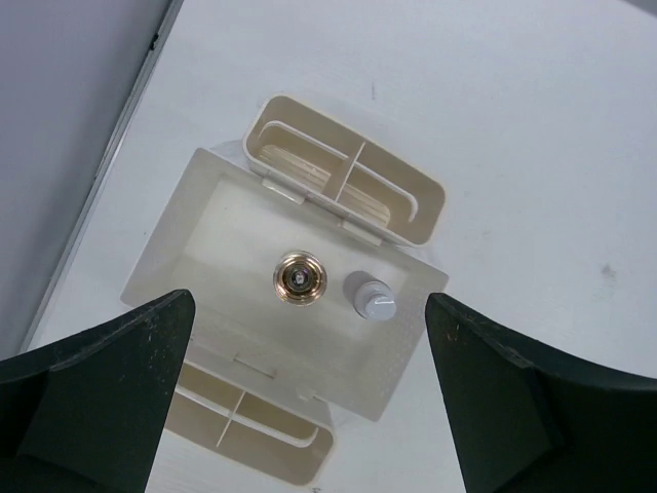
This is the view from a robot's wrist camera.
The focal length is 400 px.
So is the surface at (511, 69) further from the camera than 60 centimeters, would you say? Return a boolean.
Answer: false
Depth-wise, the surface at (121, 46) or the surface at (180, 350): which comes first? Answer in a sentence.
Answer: The surface at (180, 350) is the nearer one.
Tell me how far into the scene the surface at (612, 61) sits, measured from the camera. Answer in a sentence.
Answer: The camera is 39.2 centimeters from the surface at (612, 61).
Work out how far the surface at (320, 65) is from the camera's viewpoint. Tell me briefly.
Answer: 37.1 centimeters, roughly.
